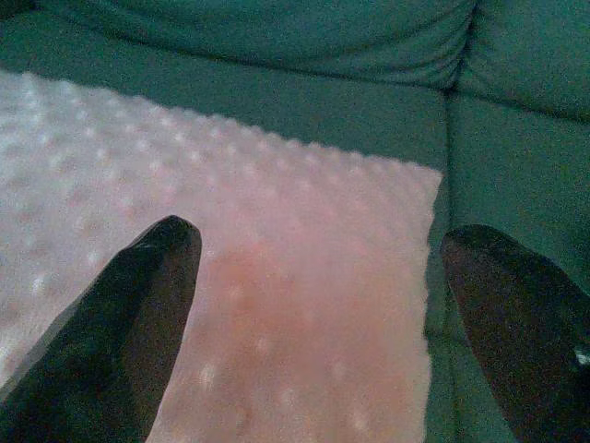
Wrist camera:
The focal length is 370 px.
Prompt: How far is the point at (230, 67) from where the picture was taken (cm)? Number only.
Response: 39.0

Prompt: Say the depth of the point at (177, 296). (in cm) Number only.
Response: 8.2

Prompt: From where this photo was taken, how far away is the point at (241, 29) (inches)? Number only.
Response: 14.8

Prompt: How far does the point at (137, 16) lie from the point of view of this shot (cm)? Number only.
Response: 38.3

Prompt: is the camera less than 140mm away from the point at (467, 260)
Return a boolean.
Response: True

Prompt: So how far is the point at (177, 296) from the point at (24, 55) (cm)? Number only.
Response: 43.1

